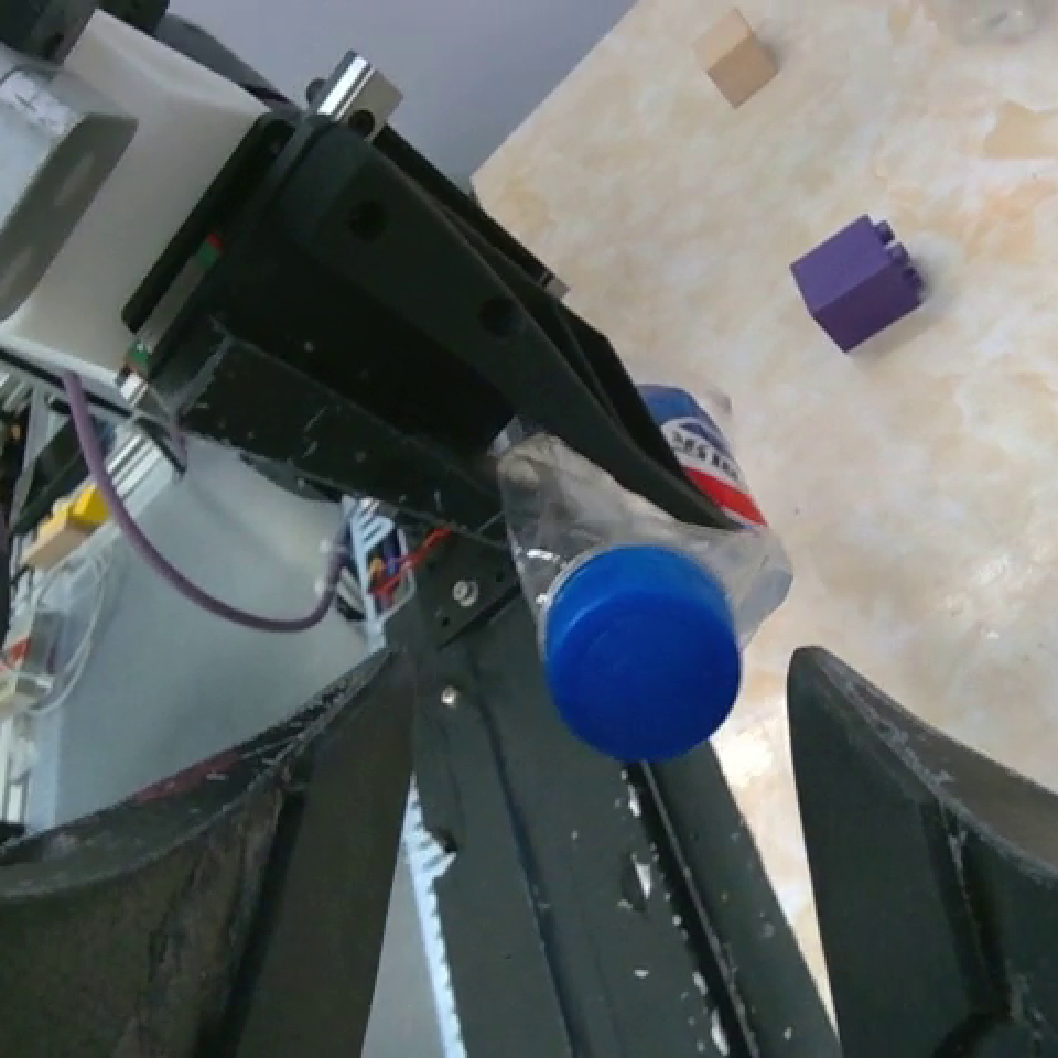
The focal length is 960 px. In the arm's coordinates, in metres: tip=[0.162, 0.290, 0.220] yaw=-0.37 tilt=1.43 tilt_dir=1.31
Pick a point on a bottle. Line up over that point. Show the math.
Bottle: at (657, 589)
Where the gripper would land: (603, 667)
Error right in the picture ≈ 0.016 m
Error up in the picture ≈ 0.005 m
Picture right, in the arm's axes = (cos(yaw), sin(yaw)) = (cos(-0.37), sin(-0.37)) = (0.932, -0.362)
Picture up, in the arm's axes = (-sin(yaw), cos(yaw)) = (0.362, 0.932)
Move = error right * picture right + error up * picture up = 0.016 * (0.932, -0.362) + 0.005 * (0.362, 0.932) = (0.017, -0.001) m
Goal = tip + move = (0.162, 0.290) + (0.017, -0.001) = (0.179, 0.289) m
Length of the move = sqrt(0.017^2 + (-0.001)^2) = 0.017 m
Lined up before moving (within 0.02 m)? 0.017 < 0.02, so yes
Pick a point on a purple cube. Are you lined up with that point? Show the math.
Purple cube: at (858, 276)
Where the gripper would land: (603, 667)
Error right in the picture ≈ -0.003 m
Error up in the picture ≈ 0.224 m
Picture right, in the arm's axes = (cos(yaw), sin(yaw)) = (cos(-0.37), sin(-0.37)) = (0.932, -0.362)
Picture up, in the arm's axes = (-sin(yaw), cos(yaw)) = (0.362, 0.932)
Move = error right * picture right + error up * picture up = -0.003 * (0.932, -0.362) + 0.224 * (0.362, 0.932) = (0.078, 0.210) m
Goal = tip + move = (0.162, 0.290) + (0.078, 0.210) = (0.240, 0.500) m
Length of the move = sqrt(0.078^2 + 0.210^2) = 0.224 m
Lined up (within 0.02 m)? 0.224 >= 0.02, so no
